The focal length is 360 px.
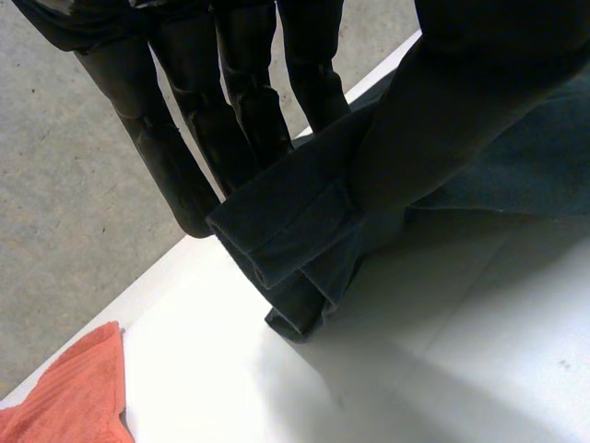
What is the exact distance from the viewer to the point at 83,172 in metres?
0.58

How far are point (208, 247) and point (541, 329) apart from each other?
0.44 meters

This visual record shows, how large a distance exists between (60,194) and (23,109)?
5.18 inches

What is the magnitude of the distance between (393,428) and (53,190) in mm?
593

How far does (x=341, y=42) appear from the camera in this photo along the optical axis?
2.573 ft

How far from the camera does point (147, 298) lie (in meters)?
0.53

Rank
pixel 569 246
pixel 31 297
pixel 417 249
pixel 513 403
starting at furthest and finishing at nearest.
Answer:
pixel 31 297
pixel 417 249
pixel 569 246
pixel 513 403

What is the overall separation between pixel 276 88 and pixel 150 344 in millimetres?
535

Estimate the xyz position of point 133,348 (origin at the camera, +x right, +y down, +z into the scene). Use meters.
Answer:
(-0.188, 0.143, 0.415)

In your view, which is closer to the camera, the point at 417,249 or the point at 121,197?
the point at 417,249

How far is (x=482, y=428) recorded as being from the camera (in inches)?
6.44

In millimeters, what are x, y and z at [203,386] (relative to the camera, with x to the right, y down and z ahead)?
(-75, 130, 290)

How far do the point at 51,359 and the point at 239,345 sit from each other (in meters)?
0.46

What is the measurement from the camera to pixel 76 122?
56.5 cm

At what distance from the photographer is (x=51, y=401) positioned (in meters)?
0.40

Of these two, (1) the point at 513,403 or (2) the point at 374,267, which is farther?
(2) the point at 374,267

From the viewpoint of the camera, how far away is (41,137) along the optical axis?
546 millimetres

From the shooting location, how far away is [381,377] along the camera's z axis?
20.9 cm

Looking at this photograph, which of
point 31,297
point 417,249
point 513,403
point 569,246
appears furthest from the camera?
point 31,297

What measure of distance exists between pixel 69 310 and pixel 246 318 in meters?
0.42

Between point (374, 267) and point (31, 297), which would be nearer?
point (374, 267)

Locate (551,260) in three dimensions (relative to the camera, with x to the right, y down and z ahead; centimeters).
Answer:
(14.8, 2.1, 20.8)

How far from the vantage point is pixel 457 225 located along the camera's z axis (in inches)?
10.63
